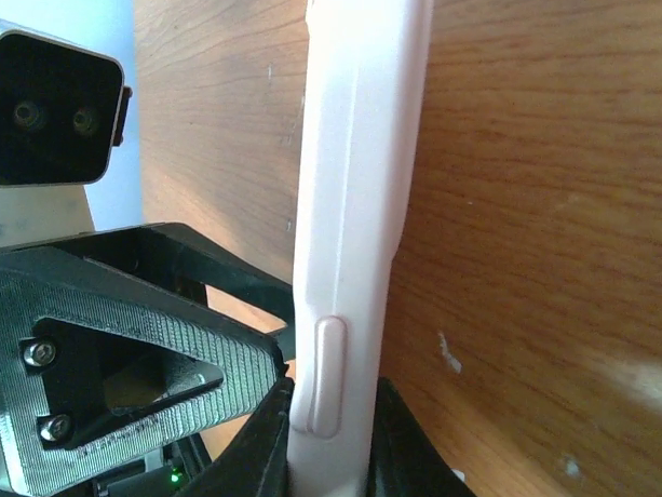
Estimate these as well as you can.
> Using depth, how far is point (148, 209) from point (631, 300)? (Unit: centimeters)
46.0 centimeters
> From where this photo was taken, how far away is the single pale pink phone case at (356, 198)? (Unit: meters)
0.060 meters
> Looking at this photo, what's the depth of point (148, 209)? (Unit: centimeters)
45.4 centimeters
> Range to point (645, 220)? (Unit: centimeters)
6.7 centimeters
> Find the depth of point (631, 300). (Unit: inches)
2.7 inches
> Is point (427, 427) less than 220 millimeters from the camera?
yes
